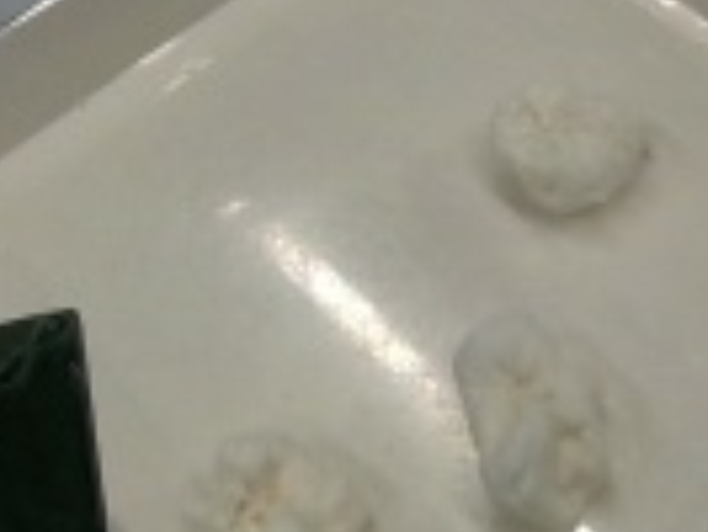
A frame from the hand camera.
| the surface at [7, 508] camera depth | 8 cm. |
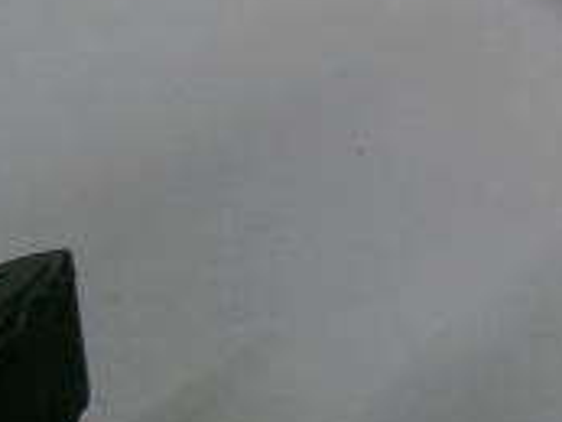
| the surface at [316, 274] camera depth | 13 cm. |
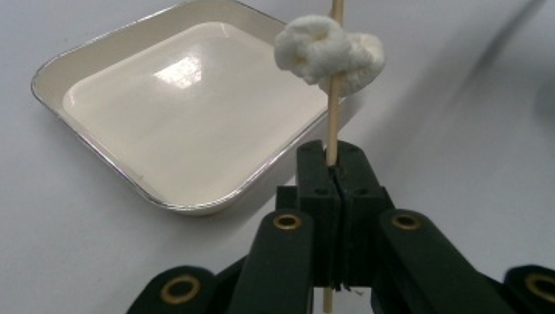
| the surface at [17, 211] camera depth | 16 cm. |
